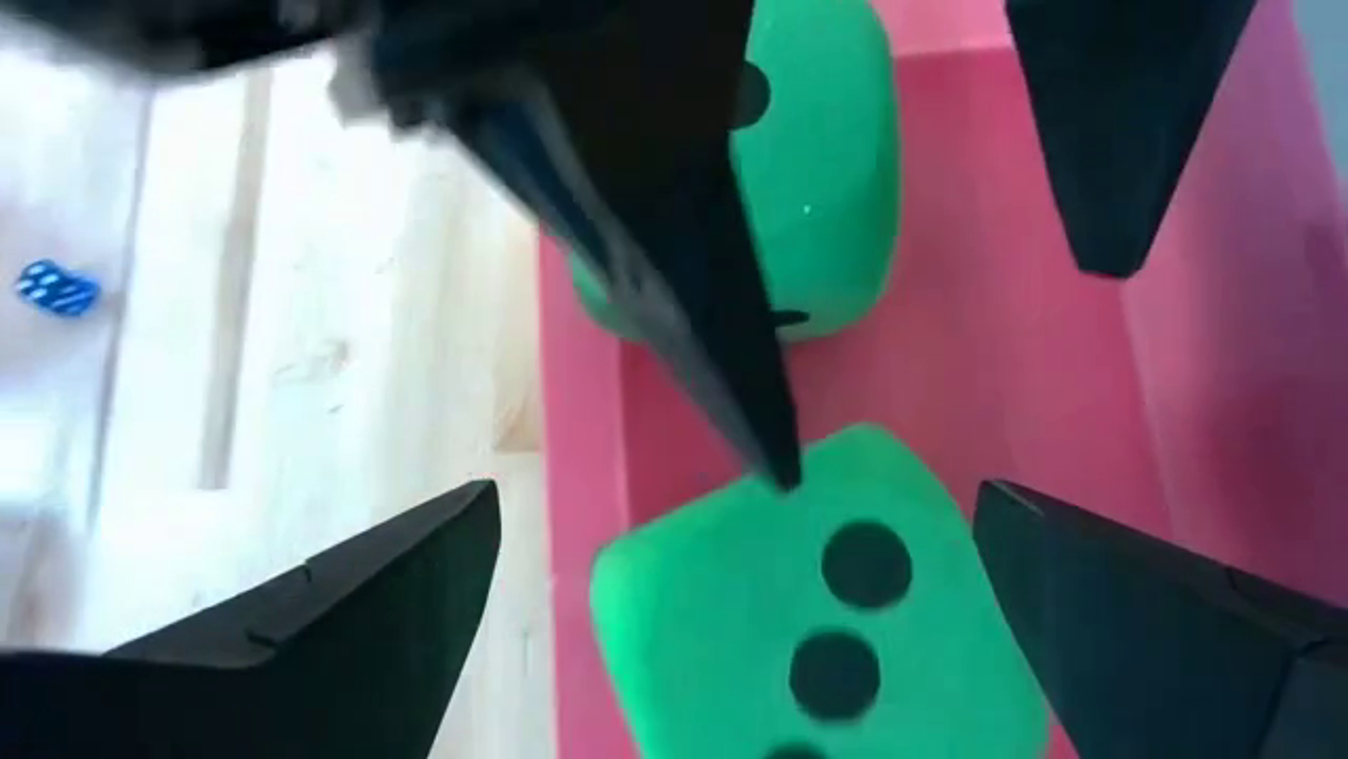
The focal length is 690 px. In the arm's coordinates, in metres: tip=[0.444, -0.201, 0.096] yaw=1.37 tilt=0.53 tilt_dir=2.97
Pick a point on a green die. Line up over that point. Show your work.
Green die: pixel (803, 631)
Spot straight below the gripper: (720, 508)
Offset right in the image ≈ 0.012 m
Offset up in the image ≈ -0.023 m
Image right, in the arm's axes = (cos(yaw), sin(yaw)) = (cos(1.37), sin(1.37)) = (0.199, 0.980)
Image up, in the arm's axes = (-sin(yaw), cos(yaw)) = (-0.980, 0.199)
Move = offset right × image right + offset up × image up = 0.012 × (0.199, 0.980) + (-0.023) × (-0.980, 0.199) = (0.025, 0.007) m
New position = tip + move = (0.444, -0.201) + (0.025, 0.007) = (0.469, -0.194) m
Length of the move = √(0.025² + 0.007²) = 0.026 m
Lined up to begin with (within 0.02 m)? 0.026 ≥ 0.02, so no
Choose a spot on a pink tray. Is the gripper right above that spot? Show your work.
Pink tray: pixel (1144, 393)
Spot straight below the gripper: (720, 508)
Offset right in the image ≈ 0.133 m
Offset up in the image ≈ 0.035 m
Image right, in the arm's axes = (cos(yaw), sin(yaw)) = (cos(1.37), sin(1.37)) = (0.199, 0.980)
Image up, in the arm's axes = (-sin(yaw), cos(yaw)) = (-0.980, 0.199)
Move = offset right × image right + offset up × image up = 0.133 × (0.199, 0.980) + 0.035 × (-0.980, 0.199) = (-0.008, 0.137) m
New position = tip + move = (0.444, -0.201) + (-0.008, 0.137) = (0.436, -0.064) m
Length of the move = √((-0.008)² + 0.137²) = 0.137 m
Lined up (within 0.02 m)? 0.137 ≥ 0.02, so no
